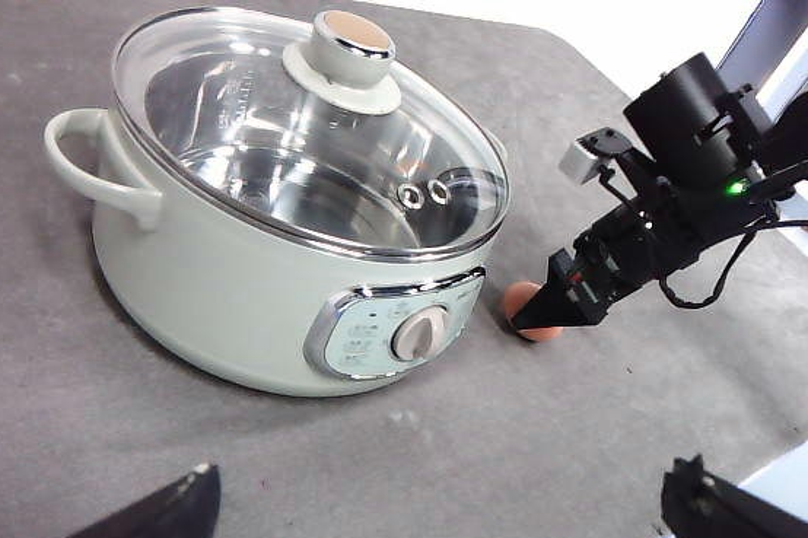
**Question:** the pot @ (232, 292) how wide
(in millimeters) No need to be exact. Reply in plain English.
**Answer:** The pot @ (232, 292): about 244 mm.

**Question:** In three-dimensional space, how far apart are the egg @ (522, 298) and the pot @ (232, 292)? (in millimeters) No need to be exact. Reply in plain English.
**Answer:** About 270 mm.

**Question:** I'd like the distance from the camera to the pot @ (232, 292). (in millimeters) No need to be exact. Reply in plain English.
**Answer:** Its depth is about 345 mm.

